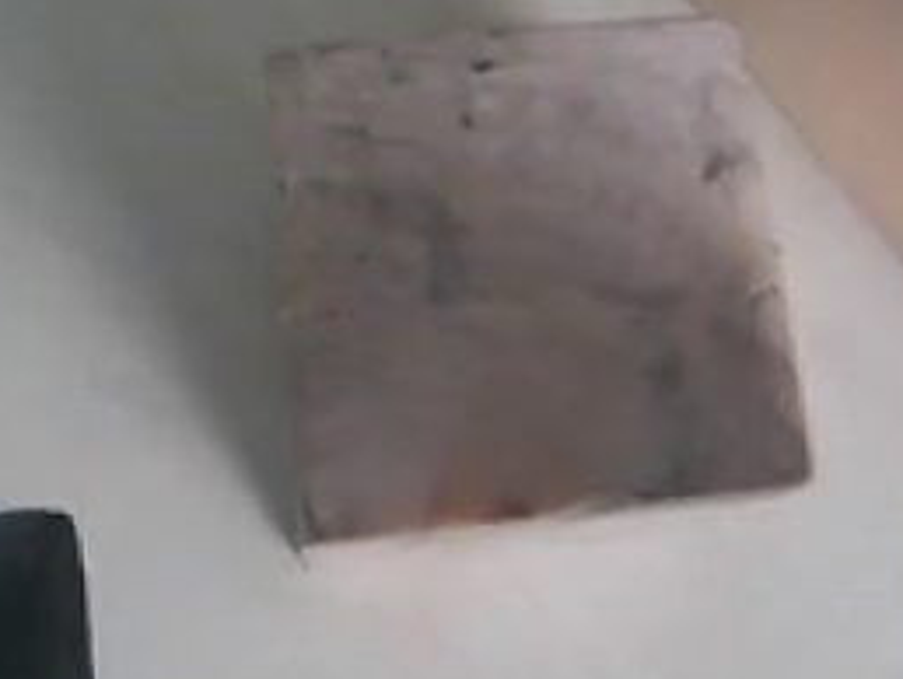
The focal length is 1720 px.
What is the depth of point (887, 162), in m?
0.169
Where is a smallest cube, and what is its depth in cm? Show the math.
Location: (537, 320)
Opposite edges: (285, 299), (771, 241)
Apparent span = √((771 - 285)² + (299 - 241)²) = 489 px
Real span ≈ 3.8 cm
Distance = focal length · real span / apparent span = 1720 · 3.8 / 489 = 13.4 cm
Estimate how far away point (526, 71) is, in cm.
13.9
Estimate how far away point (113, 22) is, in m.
0.179
